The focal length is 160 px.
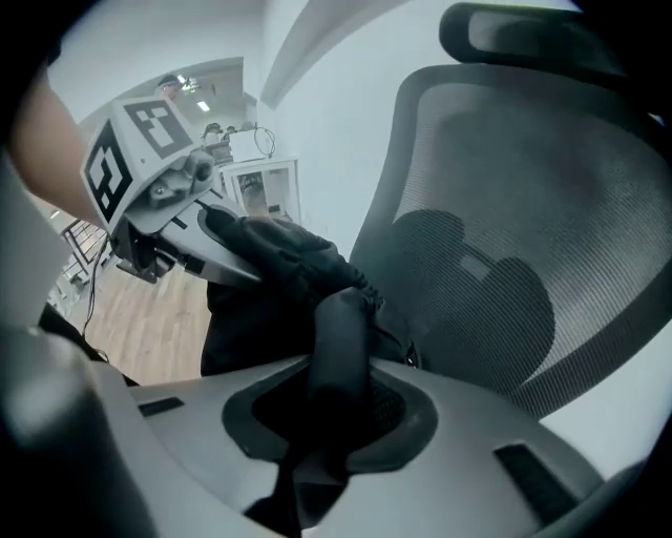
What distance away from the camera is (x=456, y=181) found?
0.186 meters

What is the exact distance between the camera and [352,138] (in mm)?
486

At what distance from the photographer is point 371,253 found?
0.328 meters

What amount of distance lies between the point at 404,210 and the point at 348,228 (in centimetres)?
45.4

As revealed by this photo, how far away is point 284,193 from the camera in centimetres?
182.4

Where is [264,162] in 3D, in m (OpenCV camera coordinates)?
(-0.544, -0.822, 0.992)

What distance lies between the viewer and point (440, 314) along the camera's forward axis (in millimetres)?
185

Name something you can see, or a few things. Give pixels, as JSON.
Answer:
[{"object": "bag", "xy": [276, 259]}]

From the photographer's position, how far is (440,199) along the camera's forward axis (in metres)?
0.212

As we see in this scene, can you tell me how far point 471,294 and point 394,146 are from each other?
295mm

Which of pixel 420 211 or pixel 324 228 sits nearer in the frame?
pixel 420 211

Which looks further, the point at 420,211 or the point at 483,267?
the point at 420,211

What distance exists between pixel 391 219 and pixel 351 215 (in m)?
0.391

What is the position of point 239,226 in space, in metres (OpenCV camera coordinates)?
(-0.090, -0.042, 0.132)

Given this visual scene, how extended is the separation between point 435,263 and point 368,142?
0.465 metres

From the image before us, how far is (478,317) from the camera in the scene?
0.152 m

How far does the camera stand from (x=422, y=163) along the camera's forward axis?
0.232 metres

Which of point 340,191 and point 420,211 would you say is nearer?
point 420,211
